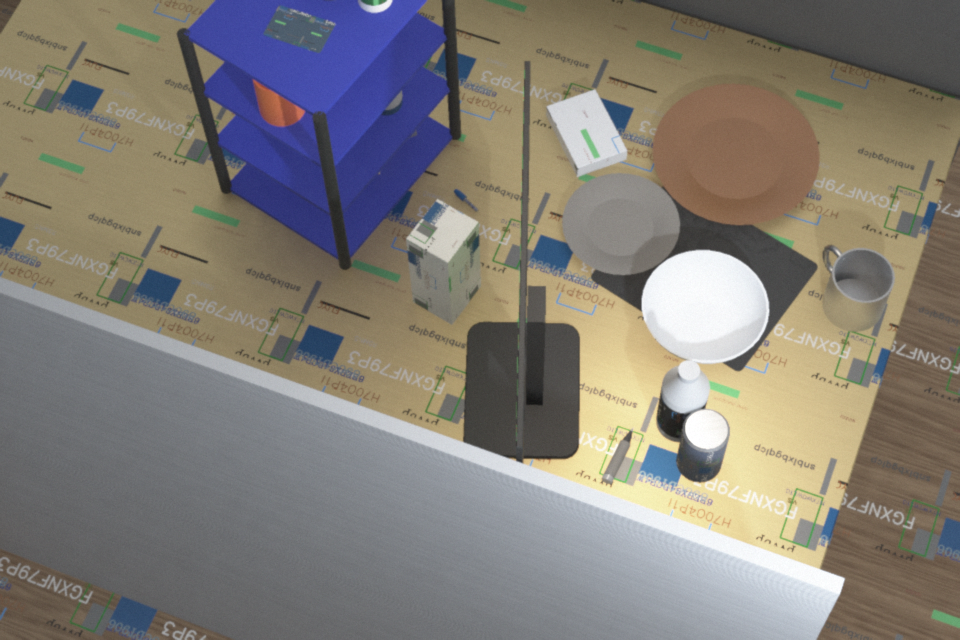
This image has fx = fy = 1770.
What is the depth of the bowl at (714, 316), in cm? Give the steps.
Physical size ≈ 18.1 cm
Edges: (662, 263), (747, 349)
Apparent size = √((747 − 662)² + (349 − 263)²) = 121 px
Distance from the camera = focal length × physical size ÷ apparent size = 1770 × 18.1 ÷ 121 = 264.8 cm
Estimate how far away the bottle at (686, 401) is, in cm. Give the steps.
Physical size ≈ 6.4 cm
Edges: (660, 396), (705, 405)
Apparent size = √((705 − 660)² + (405 − 396)²) = 46 px
Distance from the camera = focal length × physical size ÷ apparent size = 1770 × 6.4 ÷ 46 = 246.3 cm
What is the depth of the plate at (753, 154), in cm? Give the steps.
Physical size ≈ 26.1 cm
Edges: (653, 154), (819, 154)
Apparent size = 819 − 653 = 166 px
Distance from the camera = focal length × physical size ÷ apparent size = 1770 × 26.1 ÷ 166 = 278.3 cm
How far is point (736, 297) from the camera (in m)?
2.678
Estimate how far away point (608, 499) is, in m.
2.106
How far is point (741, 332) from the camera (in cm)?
265.4
